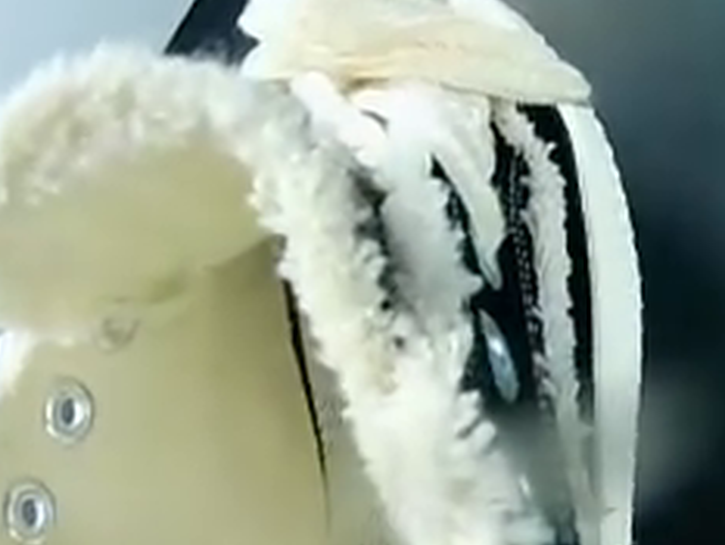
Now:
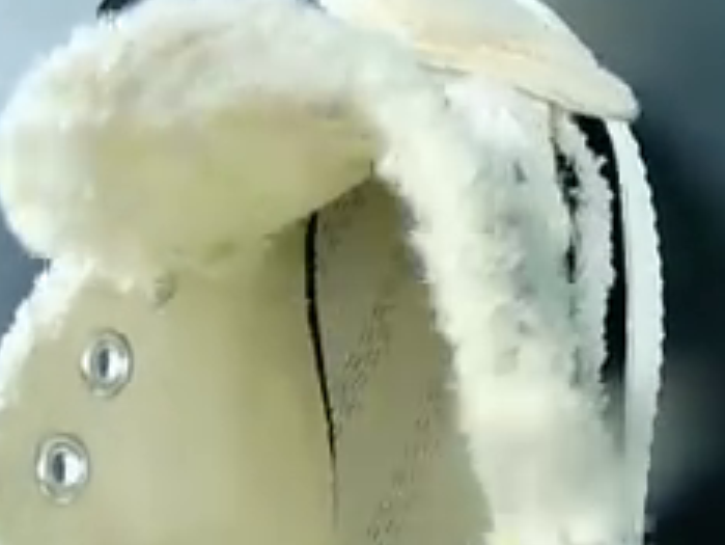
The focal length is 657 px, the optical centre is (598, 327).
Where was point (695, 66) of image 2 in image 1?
[709, 154]
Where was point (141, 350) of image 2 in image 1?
moved
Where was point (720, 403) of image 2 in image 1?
[712, 438]
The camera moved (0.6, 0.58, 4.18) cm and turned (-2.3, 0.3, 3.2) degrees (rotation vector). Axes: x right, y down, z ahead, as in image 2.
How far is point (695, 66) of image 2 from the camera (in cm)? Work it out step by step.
Match in image 1: (709, 154)
Lens distortion: too large to triangulate
Estimated depth ≈ 20.0 cm
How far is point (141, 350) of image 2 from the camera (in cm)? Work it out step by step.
Match in image 1: it moved, so can't triangulate
Estimated depth ≈ 11.0 cm
